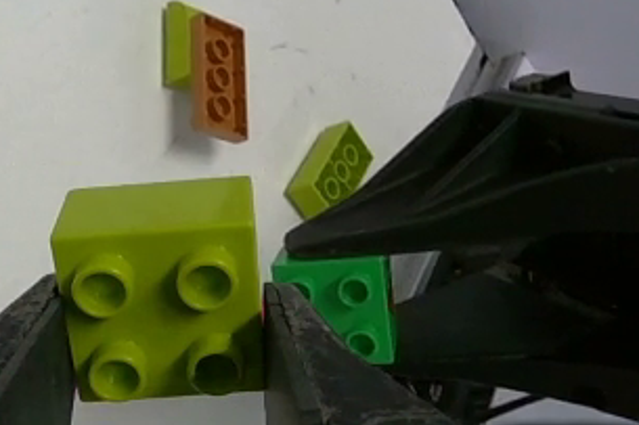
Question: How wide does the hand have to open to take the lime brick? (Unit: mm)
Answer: 31

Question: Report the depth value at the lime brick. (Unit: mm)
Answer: 126

